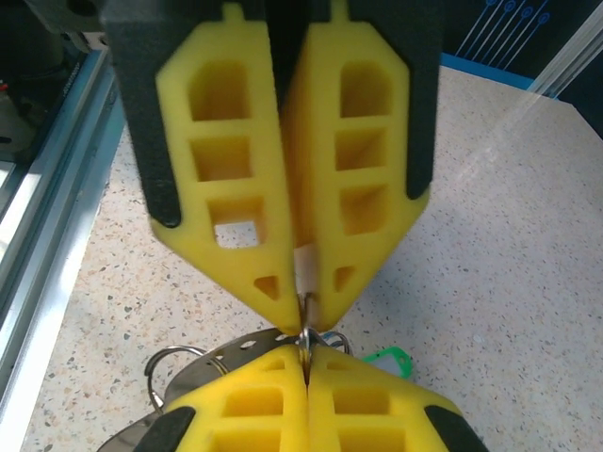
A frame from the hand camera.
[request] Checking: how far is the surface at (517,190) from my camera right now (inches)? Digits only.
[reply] 17.0
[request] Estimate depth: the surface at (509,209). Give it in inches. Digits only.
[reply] 15.8
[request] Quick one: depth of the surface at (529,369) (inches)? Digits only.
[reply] 11.0
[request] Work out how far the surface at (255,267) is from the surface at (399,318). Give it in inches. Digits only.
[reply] 8.8
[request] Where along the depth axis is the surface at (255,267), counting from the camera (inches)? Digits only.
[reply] 2.8
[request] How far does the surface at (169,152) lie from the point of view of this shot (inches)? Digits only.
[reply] 2.5
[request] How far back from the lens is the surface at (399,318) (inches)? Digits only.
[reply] 10.7
